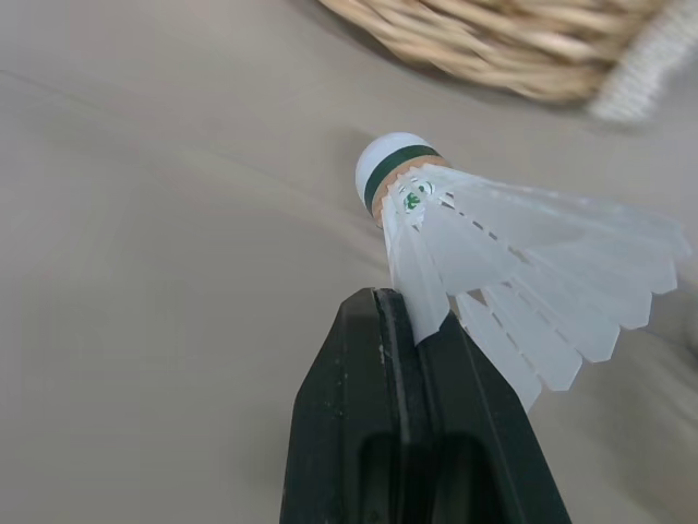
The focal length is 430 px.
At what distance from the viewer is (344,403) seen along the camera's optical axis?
0.06 meters

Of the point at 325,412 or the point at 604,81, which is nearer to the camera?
the point at 325,412

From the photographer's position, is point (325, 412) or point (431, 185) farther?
point (431, 185)

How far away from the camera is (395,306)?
74 millimetres

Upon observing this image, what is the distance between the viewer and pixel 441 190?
113 mm

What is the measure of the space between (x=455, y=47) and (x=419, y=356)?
143 millimetres

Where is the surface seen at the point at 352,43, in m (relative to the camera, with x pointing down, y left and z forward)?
(-0.091, -0.001, 0.173)

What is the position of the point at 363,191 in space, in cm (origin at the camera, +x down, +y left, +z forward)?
(-2.2, -0.4, 12.5)

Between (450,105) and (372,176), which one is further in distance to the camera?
(450,105)

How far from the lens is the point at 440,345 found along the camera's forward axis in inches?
2.66

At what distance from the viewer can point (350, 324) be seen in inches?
2.71

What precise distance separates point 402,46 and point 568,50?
0.06 meters

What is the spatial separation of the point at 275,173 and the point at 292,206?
0.043 feet

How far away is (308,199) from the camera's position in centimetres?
13.0

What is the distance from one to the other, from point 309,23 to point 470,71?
69 millimetres

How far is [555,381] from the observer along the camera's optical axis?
110mm

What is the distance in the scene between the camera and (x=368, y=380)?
62 millimetres
